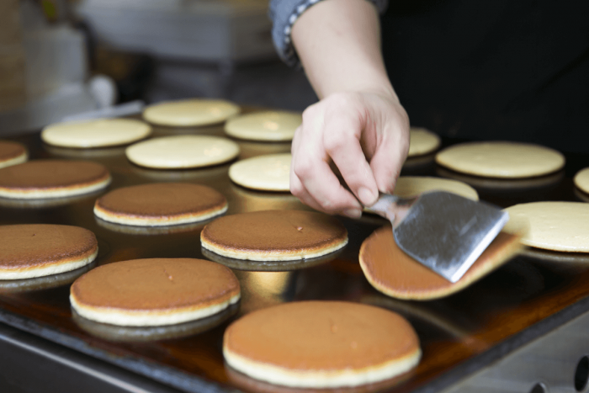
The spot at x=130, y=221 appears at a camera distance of 69 cm.
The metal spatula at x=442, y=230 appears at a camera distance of 55 cm.
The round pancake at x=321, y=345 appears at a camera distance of 48 cm.
